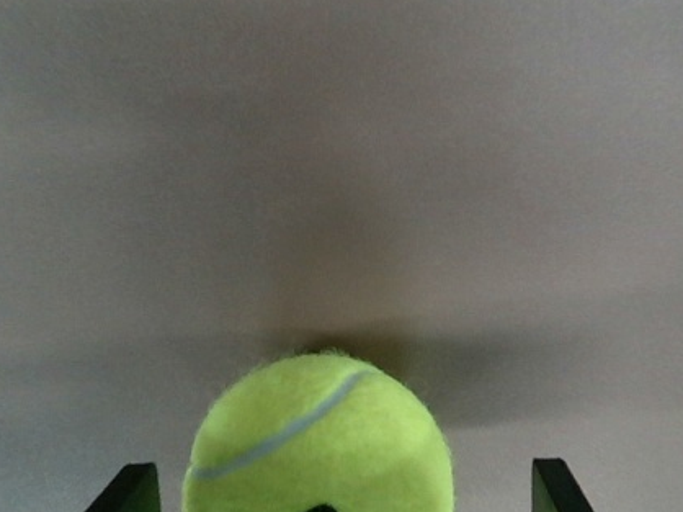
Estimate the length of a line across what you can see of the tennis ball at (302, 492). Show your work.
Real size ≈ 6.1 cm
Endpoints: (183, 492), (453, 492)
Apparent size = 453 − 183 = 270 px
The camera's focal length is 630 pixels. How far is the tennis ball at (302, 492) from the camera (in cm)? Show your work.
Distance from the camera = focal length × real size ÷ apparent size = 630 × 6.1 ÷ 270 = 14.2 cm
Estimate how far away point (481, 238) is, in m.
0.166
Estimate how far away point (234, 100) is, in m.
0.151
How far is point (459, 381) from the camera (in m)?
0.185
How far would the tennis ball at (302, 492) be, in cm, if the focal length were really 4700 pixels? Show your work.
Distance from the camera = focal length × real size ÷ apparent size = 4700 × 6.1 ÷ 270 = 106.2 cm
